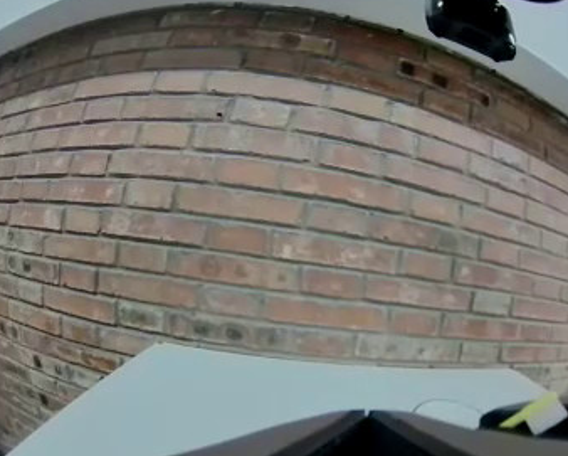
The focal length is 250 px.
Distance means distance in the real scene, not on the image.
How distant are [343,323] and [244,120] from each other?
1.364ft

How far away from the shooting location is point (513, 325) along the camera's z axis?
0.382 metres

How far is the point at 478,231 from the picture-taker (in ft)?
1.362

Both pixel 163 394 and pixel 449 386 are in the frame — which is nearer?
pixel 163 394

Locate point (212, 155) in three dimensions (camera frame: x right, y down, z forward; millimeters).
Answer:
(-131, -132, 482)

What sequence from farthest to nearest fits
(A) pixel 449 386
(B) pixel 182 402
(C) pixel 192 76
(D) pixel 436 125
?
1. (C) pixel 192 76
2. (D) pixel 436 125
3. (A) pixel 449 386
4. (B) pixel 182 402

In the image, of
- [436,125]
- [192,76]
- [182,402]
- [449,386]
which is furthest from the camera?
[192,76]

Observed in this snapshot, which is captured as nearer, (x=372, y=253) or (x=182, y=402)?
(x=182, y=402)

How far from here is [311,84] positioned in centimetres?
47.4

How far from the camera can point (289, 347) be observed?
43.4cm

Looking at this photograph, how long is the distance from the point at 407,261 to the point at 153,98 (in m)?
0.596

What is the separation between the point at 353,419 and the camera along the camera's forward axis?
0.249ft

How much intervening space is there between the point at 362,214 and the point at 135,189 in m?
0.432

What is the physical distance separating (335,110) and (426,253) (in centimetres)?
32.0

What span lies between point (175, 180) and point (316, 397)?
1.455 ft

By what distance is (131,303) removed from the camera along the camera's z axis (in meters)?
0.478

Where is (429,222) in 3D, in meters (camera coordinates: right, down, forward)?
(0.269, -0.018, 0.428)

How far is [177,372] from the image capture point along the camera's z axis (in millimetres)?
360

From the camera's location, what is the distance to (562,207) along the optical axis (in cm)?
39.3

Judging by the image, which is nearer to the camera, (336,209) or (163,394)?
(163,394)

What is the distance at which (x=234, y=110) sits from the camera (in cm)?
48.5

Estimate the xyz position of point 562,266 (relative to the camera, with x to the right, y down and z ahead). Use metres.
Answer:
(0.665, 0.059, 0.379)

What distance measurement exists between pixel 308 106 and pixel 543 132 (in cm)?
56.9
